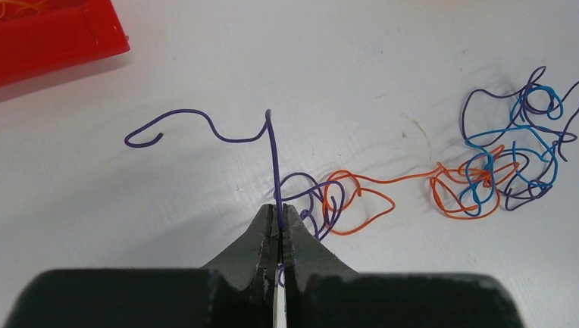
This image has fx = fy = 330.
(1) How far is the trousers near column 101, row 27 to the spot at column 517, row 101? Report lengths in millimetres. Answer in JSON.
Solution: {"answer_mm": null}
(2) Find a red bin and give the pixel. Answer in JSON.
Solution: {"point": [50, 44]}
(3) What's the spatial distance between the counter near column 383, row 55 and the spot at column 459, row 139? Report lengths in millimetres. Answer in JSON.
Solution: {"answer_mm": 94}
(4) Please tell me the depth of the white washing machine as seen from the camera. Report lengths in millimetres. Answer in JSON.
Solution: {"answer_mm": null}
